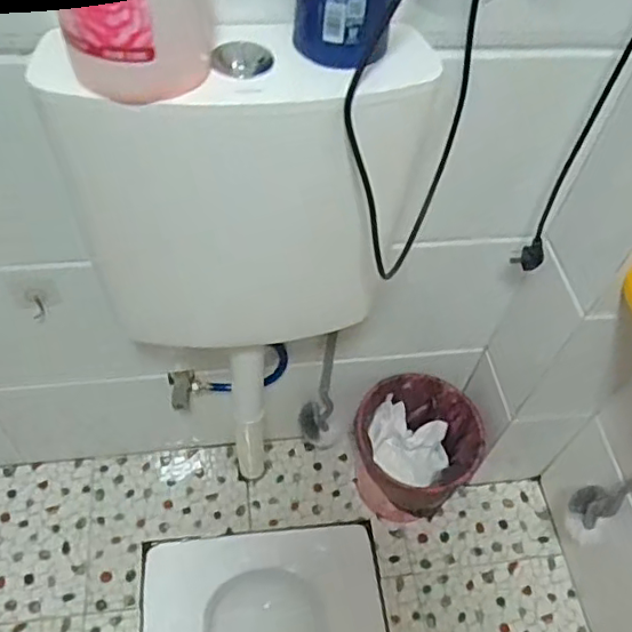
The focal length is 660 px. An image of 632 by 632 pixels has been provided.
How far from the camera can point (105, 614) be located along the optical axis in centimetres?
116.0

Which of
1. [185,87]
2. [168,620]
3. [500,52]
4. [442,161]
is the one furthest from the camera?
[168,620]

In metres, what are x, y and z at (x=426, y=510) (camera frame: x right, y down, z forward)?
(0.194, 0.339, 1.163)

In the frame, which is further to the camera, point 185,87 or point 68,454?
point 68,454

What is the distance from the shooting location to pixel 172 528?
49.59 inches

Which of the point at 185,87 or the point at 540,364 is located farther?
the point at 540,364

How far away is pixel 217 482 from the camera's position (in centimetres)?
132.0

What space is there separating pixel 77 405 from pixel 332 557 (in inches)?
22.23

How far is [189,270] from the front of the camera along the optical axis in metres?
0.792

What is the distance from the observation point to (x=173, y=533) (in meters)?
1.256

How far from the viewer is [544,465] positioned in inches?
51.15

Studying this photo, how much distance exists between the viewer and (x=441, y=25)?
0.662 meters

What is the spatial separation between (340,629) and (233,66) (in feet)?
3.268

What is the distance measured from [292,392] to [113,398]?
35.4cm

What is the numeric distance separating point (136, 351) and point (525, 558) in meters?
0.823

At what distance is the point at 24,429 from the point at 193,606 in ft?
1.465

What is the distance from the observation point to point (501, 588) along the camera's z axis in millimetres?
1235

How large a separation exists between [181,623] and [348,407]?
487mm

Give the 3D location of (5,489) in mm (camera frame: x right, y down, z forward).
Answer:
(-591, 330, 1263)

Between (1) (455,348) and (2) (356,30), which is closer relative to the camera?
(2) (356,30)

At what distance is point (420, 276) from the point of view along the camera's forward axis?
4.093 ft

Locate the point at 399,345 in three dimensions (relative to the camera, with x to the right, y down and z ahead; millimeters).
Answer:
(159, 57, 1269)

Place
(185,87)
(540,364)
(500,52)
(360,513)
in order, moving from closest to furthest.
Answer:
1. (185,87)
2. (500,52)
3. (540,364)
4. (360,513)
